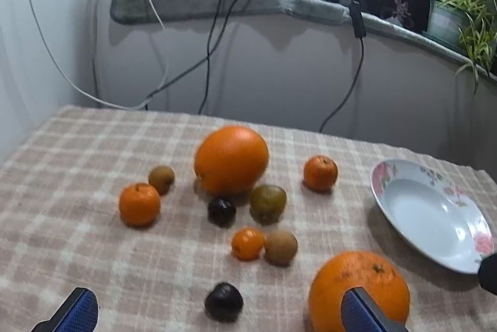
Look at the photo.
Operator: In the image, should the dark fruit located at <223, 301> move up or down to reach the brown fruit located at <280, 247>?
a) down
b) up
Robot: b)
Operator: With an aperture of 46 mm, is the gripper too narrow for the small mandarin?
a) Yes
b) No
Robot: b)
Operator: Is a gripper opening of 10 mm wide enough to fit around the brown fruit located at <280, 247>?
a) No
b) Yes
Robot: a)
